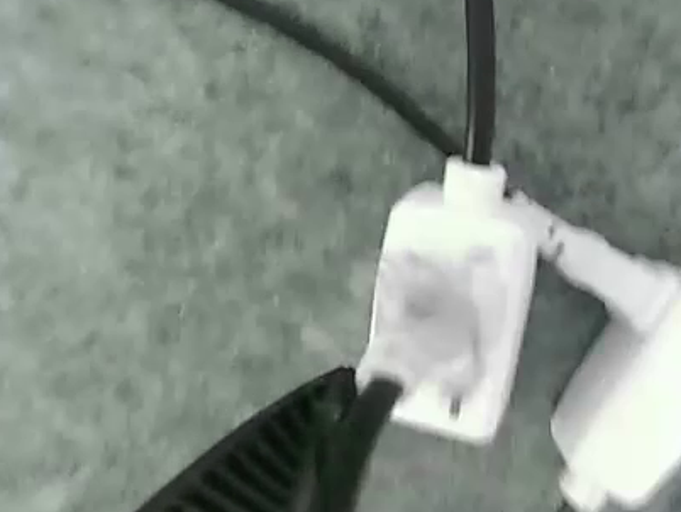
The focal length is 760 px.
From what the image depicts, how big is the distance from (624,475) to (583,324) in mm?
37

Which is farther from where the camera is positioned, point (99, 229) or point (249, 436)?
point (99, 229)

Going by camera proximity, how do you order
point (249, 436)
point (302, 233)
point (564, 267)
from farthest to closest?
point (302, 233) > point (564, 267) > point (249, 436)

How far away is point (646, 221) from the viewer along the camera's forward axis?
0.175m

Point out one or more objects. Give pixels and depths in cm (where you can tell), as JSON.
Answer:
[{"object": "black cord", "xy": [473, 4]}, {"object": "rounded white plug", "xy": [649, 395], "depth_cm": 15.5}, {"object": "white boxy connector", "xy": [446, 311]}]

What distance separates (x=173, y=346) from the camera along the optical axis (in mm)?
184

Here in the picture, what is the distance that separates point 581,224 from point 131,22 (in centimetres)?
11.0

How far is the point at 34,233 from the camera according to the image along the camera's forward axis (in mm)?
182

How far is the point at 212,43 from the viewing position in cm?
17.3

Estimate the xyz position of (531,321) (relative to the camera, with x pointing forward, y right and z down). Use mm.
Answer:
(180, 46, 16)

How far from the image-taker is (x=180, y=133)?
17.6cm

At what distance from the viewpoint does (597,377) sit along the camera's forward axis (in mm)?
170

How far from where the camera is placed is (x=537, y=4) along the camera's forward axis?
16.8 cm

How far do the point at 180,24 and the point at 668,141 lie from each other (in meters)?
0.113

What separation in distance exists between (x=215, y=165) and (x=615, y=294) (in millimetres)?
93

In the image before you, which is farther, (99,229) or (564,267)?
(99,229)

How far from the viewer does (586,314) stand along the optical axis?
0.588ft

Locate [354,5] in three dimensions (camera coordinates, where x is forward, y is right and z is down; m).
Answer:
(0.170, 0.003, -0.055)
